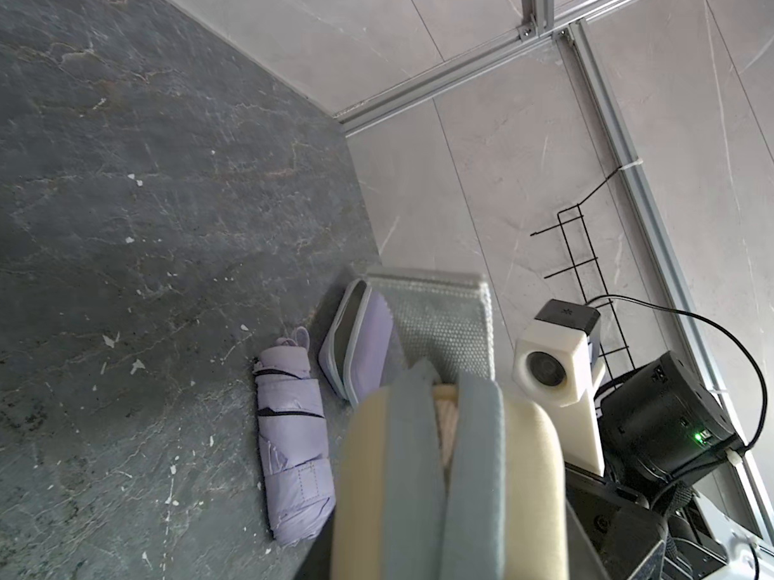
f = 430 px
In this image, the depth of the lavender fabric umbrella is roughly 0.377 meters.
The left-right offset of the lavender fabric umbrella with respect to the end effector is 0.138 meters left.
